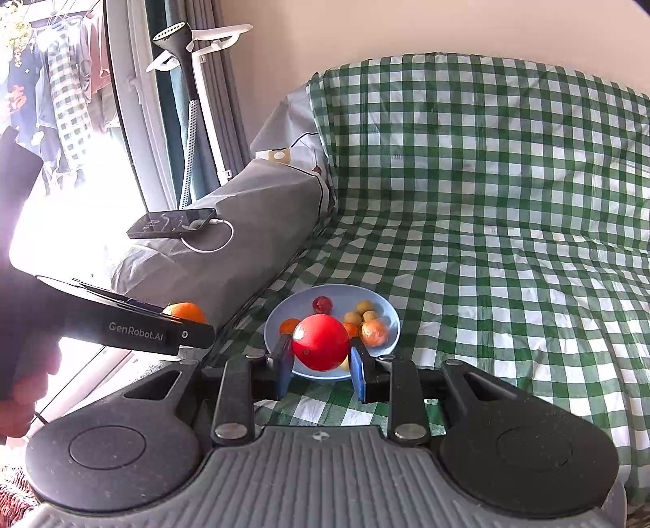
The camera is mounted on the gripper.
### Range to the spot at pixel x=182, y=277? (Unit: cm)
38.4 centimetres

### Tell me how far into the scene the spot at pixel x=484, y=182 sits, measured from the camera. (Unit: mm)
627 millimetres

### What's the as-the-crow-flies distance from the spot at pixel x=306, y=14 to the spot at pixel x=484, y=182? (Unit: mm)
771 millimetres

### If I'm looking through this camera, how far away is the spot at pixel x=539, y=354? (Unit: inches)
13.4 inches

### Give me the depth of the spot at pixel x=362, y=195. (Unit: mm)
759 millimetres

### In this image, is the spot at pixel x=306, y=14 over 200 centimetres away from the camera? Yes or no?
no

